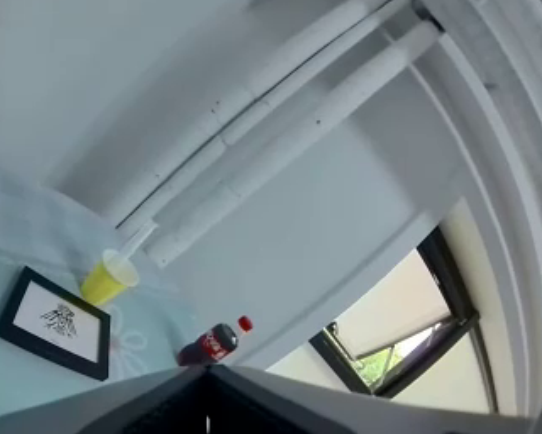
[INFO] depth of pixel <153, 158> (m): 0.641
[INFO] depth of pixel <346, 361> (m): 1.381
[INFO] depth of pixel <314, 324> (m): 0.982
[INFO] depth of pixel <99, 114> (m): 0.671
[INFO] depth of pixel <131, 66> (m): 0.627
